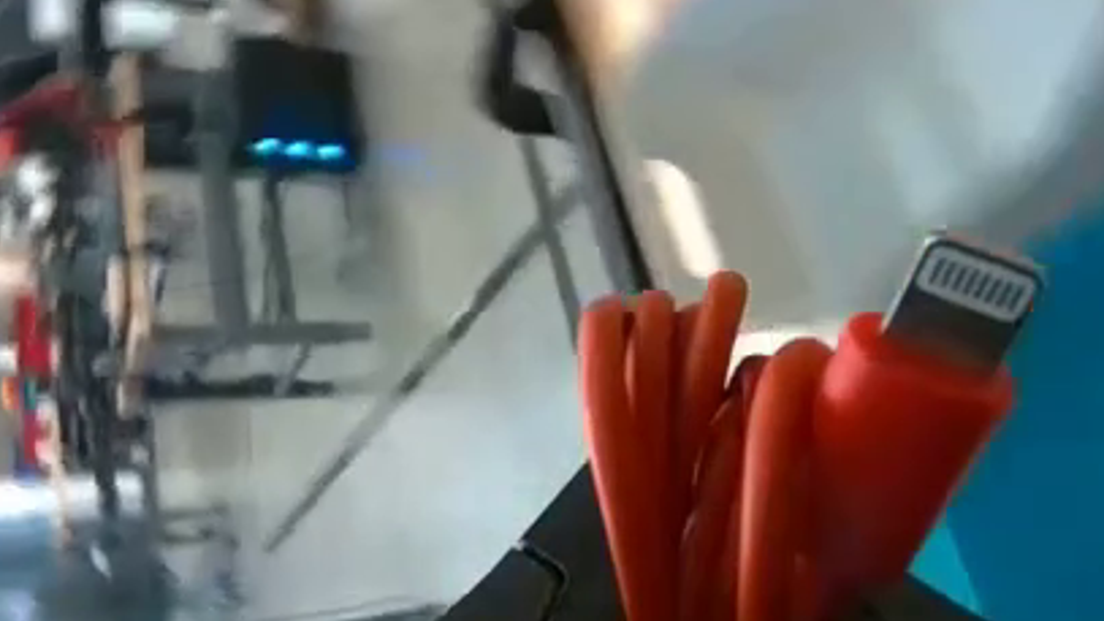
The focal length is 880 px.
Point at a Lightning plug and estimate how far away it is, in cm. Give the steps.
Position in the image: (953, 305)
Edges: (814, 543), (1000, 254)
Size in pixels = √((1000 - 814)² + (543 - 254)²) = 344 px
Physical size ≈ 2.9 cm
Depth = focal length · physical size / size in pixels = 880 · 2.9 / 344 = 7.4 cm
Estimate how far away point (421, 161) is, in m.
3.414
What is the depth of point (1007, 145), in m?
0.323
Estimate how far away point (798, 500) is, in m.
0.070
